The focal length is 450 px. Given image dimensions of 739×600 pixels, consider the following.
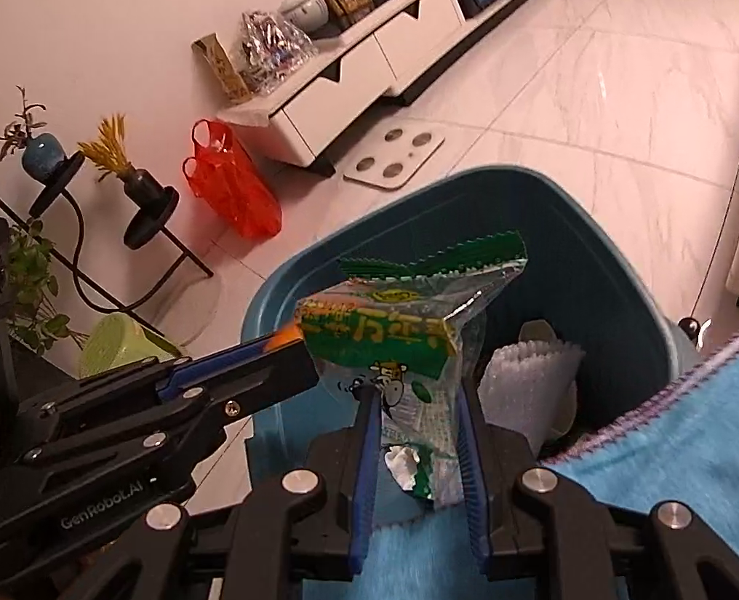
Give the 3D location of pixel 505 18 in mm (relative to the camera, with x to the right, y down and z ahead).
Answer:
(624, -1356, 1767)

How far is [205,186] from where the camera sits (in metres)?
1.350

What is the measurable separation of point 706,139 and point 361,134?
1228mm

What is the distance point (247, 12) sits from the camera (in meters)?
1.369

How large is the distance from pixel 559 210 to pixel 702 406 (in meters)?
0.146

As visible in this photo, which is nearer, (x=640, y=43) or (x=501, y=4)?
(x=640, y=43)

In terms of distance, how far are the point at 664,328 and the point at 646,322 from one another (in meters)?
0.012

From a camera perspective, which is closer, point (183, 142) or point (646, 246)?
point (646, 246)

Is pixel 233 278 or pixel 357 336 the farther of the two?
pixel 233 278

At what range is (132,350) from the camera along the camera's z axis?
1.044m

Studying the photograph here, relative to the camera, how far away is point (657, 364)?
6.07 inches

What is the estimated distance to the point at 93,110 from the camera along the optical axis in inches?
46.19

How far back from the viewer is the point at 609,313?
198 millimetres

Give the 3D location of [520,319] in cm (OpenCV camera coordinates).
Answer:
(11.2, 1.5, 31.9)

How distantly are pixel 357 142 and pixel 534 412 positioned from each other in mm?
1565

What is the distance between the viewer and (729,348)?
0.307ft

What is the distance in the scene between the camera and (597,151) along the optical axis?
3.545ft

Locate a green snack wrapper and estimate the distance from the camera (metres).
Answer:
[411, 339], 0.110 metres
